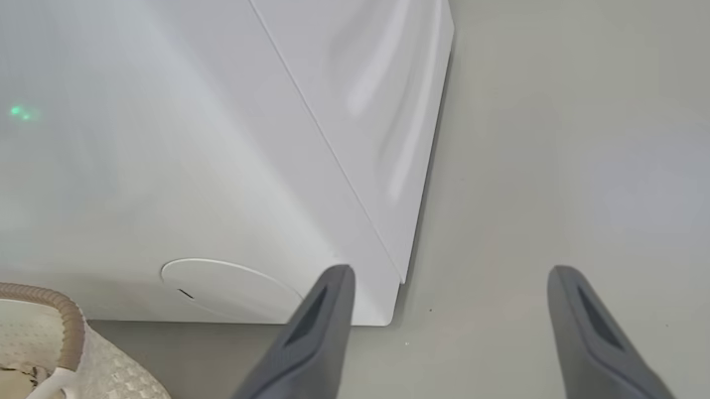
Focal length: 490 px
**Question:** Is the washing machine at (x=196, y=92) at a shallower depth than pixel (x=425, y=132)?
**Answer:** yes

**Question:** depth from camera for pixel (x=218, y=145)
Roughly is fine.
**Answer:** 236 millimetres

**Question:** What is the distance between the camera and pixel (x=163, y=1)? Roughly is fine.
**Answer:** 181 millimetres

**Question:** Let me check the distance from the washing machine at (x=196, y=92) to pixel (x=163, y=1). Roughly is fine.
**Answer:** 40 millimetres

**Question:** Is pixel (x=135, y=145) in excess of 600 millimetres from the lens?
**Answer:** no

